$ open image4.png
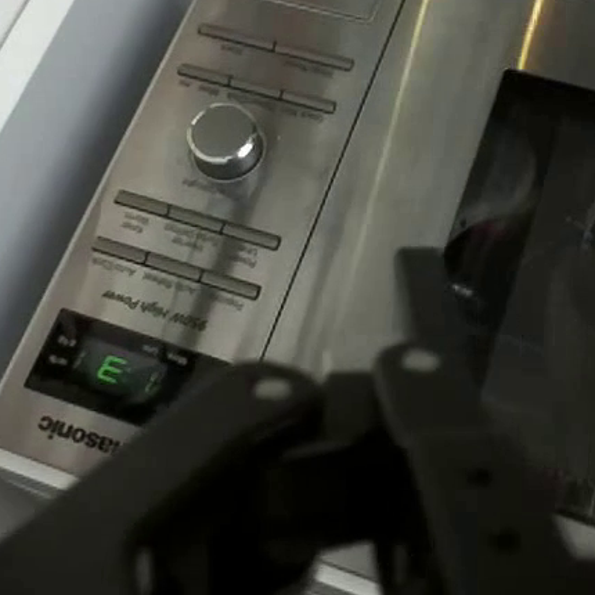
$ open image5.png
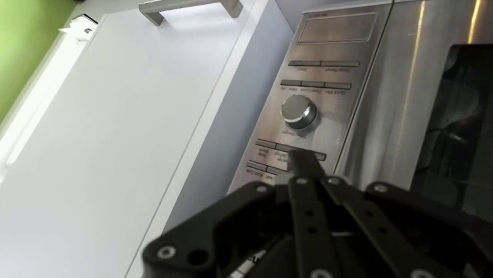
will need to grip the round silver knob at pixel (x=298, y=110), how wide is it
Close to 3.1 centimetres.
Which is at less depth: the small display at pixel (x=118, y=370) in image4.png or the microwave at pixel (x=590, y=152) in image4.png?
That would be the small display.
